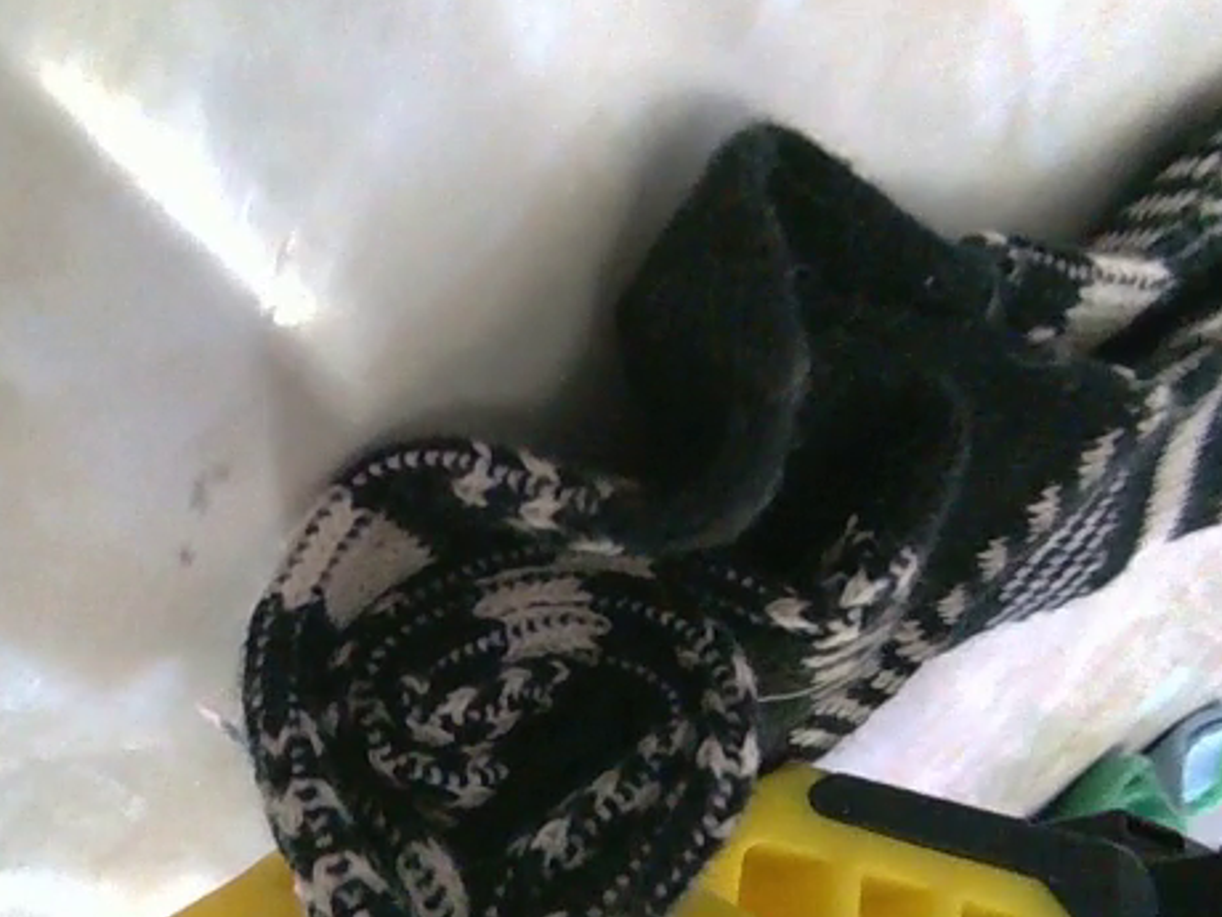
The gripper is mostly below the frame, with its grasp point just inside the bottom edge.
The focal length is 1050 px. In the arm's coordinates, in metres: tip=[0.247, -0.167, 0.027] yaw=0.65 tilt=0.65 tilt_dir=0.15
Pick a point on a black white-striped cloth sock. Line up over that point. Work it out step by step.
Black white-striped cloth sock: pixel (532, 668)
Where the gripper would land: (371, 762)
Error right in the image ≈ 0.007 m
Error up in the image ≈ 0.025 m
Image right, in the arm's axes = (cos(yaw), sin(yaw)) = (cos(0.65), sin(0.65)) = (0.796, 0.605)
Image up, in the arm's axes = (-sin(yaw), cos(yaw)) = (-0.605, 0.796)
Move = error right × image right + error up × image up = 0.007 × (0.796, 0.605) + 0.025 × (-0.605, 0.796) = (-0.010, 0.024) m
New position = tip + move = (0.247, -0.167) + (-0.010, 0.024) = (0.237, -0.143) m
Length of the move = √((-0.010)² + 0.024²) = 0.026 m
Lined up before the move (within 0.02 m)? 0.026 ≥ 0.02, so no
